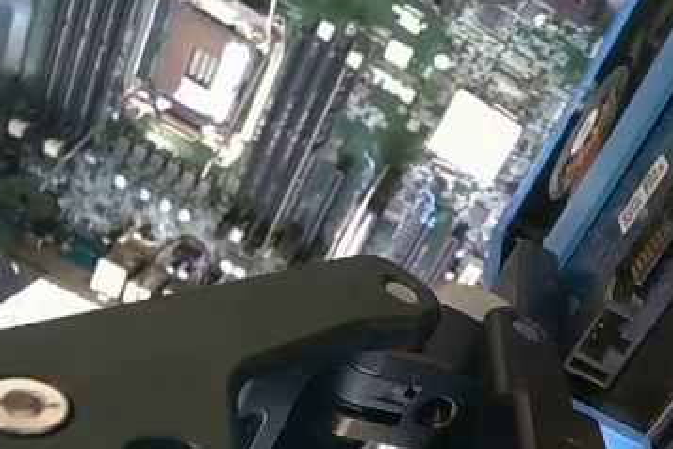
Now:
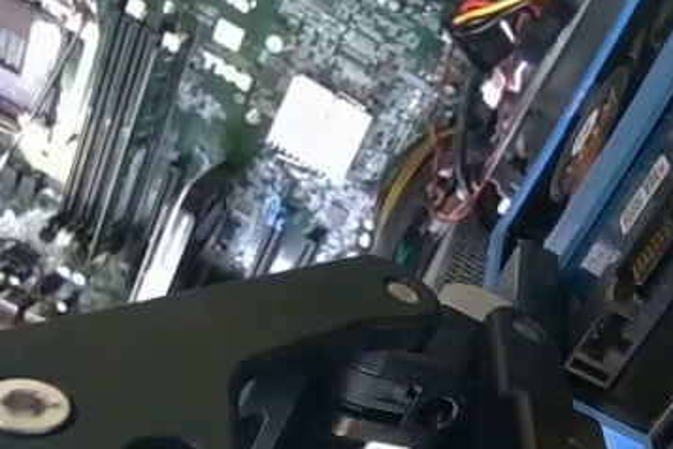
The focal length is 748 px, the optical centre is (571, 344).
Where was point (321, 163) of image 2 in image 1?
[470, 167]
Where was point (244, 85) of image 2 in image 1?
[407, 98]
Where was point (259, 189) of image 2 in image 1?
[410, 190]
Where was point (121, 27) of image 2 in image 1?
[306, 47]
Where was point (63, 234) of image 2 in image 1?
[235, 232]
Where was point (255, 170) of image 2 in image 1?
[408, 173]
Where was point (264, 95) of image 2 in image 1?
[425, 106]
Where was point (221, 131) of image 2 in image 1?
[381, 138]
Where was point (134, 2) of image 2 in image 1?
[325, 26]
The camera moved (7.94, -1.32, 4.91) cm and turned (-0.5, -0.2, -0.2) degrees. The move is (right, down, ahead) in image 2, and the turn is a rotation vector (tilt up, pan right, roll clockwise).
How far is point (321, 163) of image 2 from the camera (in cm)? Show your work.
Match in image 1: (470, 167)
Lens distortion: small
With the camera's turn undone = (470, 167) rotated by (0.5, 0.2, 0.2) degrees = (473, 160)
Parallax in x = 473 - 321 = 152 px
Pixels from centre = 473 - 571 = -98 px
Depth = (focal length * move right - pixels from centre * move ahead) / parallax = (748 * 7.94 - (-98) * 4.91) / 152 = (5939.12 - (-481.18)) / 152 = 6420.3 / 152 = 42.2 cm
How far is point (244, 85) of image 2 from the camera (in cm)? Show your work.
Match in image 1: (407, 98)
Lens distortion: small
With the camera's turn undone = (407, 98) rotated by (0.5, 0.2, 0.2) degrees = (410, 90)
Parallax in x = 410 - 244 = 166 px
Pixels from centre = 410 - 571 = -161 px
Depth = (focal length * move right - pixels from centre * move ahead) / parallax = (748 * 7.94 - (-161) * 4.91) / 166 = (5939.12 - (-790.51)) / 166 = 6729.63 / 166 = 40.5 cm
